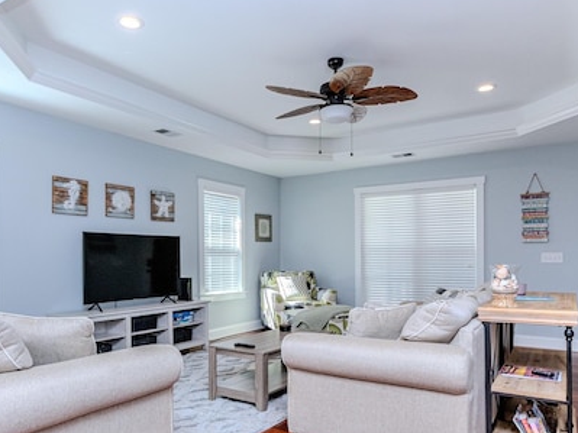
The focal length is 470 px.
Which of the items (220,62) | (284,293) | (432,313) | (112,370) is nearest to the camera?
(112,370)

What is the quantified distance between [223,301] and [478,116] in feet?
12.6

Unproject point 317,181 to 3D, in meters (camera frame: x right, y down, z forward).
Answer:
(0.43, -0.51, 7.15)

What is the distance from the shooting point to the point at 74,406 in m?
1.73

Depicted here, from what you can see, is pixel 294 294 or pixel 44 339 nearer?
pixel 44 339

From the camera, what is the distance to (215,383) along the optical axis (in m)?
3.46

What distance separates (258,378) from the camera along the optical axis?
324 cm

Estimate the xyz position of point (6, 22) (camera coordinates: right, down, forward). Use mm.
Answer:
(-1762, -1203, 3000)

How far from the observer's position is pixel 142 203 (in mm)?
5245

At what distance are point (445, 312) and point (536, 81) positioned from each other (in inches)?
116

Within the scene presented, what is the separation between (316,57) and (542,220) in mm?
3491

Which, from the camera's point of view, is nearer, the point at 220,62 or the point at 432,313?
the point at 432,313

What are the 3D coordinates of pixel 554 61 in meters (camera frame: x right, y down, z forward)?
(2.06, -1.19, 3.76)

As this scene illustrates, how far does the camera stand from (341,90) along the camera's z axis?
3.37 metres

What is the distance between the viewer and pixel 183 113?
4.75 meters

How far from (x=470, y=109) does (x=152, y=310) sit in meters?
3.91

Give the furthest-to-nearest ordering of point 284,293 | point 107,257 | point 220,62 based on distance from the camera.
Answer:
point 284,293 > point 107,257 > point 220,62

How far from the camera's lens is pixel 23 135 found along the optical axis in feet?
13.5

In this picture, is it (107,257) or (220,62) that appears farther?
(107,257)

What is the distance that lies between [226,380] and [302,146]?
11.0ft

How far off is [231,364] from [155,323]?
3.33 ft

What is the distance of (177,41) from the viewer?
336 centimetres

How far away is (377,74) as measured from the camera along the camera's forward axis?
4.02 metres
